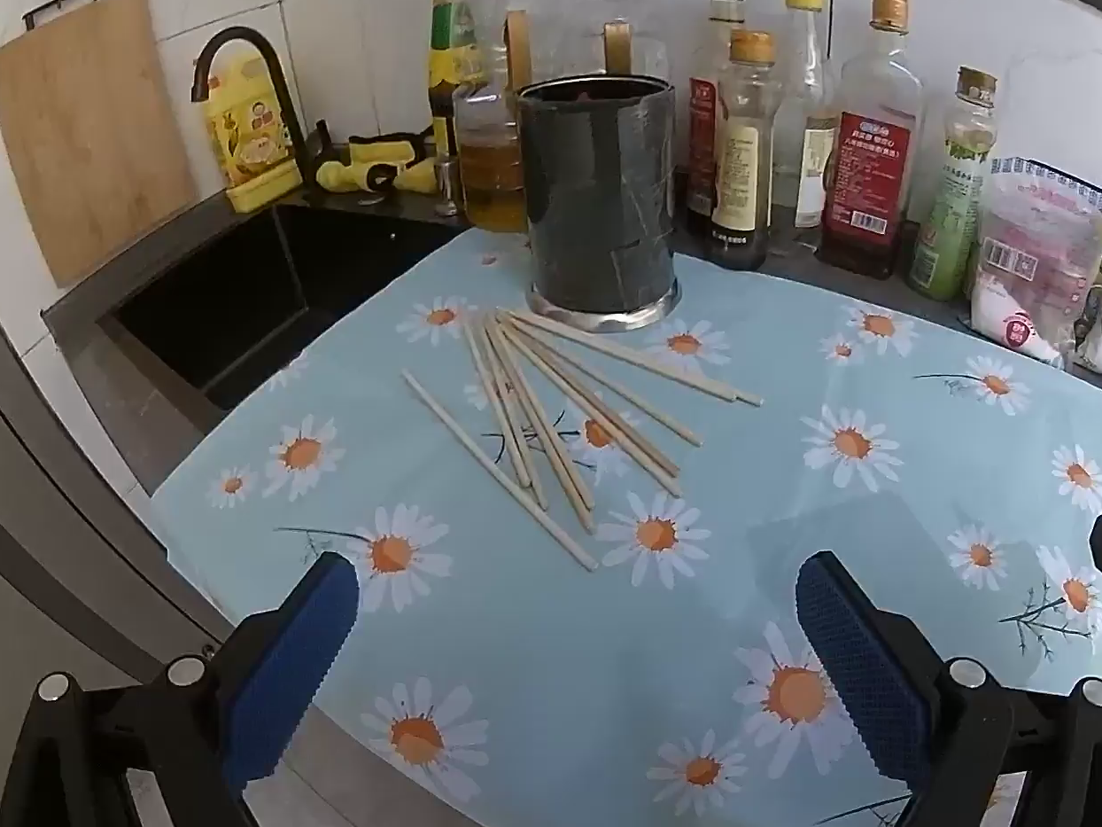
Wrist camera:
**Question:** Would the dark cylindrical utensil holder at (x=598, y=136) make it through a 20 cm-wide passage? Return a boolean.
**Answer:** True

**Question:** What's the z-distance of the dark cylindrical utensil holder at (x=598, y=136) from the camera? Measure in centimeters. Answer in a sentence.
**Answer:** Along the camera's viewing axis, the dark cylindrical utensil holder at (x=598, y=136) is 30 cm out.

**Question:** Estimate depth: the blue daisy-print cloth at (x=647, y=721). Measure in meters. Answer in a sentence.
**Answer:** The distance from the camera to the blue daisy-print cloth at (x=647, y=721) is 0.19 m.

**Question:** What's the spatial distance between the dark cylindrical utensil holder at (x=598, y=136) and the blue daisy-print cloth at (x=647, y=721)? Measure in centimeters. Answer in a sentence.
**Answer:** Measured in 3D, the distance from the dark cylindrical utensil holder at (x=598, y=136) to the blue daisy-print cloth at (x=647, y=721) is 30 cm.

